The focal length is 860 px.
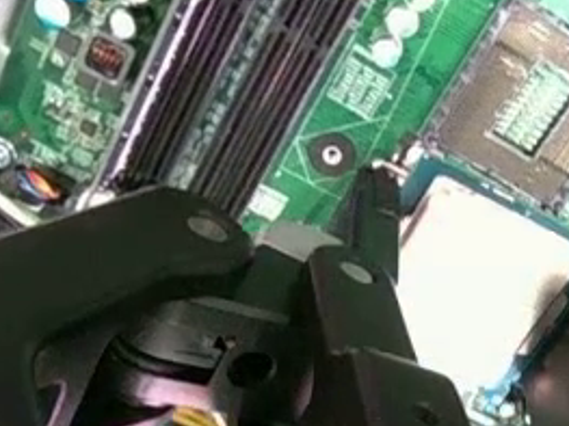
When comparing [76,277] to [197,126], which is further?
[197,126]

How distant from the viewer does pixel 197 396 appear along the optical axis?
4.26 inches

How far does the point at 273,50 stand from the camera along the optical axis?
21.3 cm

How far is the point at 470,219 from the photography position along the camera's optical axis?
0.467 feet

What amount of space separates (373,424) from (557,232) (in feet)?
0.244

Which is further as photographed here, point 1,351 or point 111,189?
point 111,189

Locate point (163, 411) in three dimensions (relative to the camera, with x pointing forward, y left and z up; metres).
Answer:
(0.106, 0.015, -0.025)

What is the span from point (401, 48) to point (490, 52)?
0.85 inches

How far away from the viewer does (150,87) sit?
20.0 cm

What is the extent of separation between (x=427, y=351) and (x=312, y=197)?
0.087m

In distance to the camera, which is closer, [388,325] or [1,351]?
[1,351]

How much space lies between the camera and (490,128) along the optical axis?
21.5 cm

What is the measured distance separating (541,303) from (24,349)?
0.096m

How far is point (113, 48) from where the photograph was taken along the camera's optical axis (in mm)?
216

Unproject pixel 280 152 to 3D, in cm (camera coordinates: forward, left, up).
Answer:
(22.7, 0.1, 1.5)

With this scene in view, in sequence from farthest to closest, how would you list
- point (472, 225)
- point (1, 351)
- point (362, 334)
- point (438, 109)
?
point (438, 109) > point (472, 225) > point (362, 334) > point (1, 351)

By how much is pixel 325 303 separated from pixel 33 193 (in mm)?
150

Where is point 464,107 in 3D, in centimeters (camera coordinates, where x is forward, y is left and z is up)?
(21.5, -4.5, 2.6)

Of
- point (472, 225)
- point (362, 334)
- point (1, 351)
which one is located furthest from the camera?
point (472, 225)

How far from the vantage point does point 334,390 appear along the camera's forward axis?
90 mm

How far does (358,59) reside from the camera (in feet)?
0.712

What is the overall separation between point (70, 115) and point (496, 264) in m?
0.129

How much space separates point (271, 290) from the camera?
11.2cm
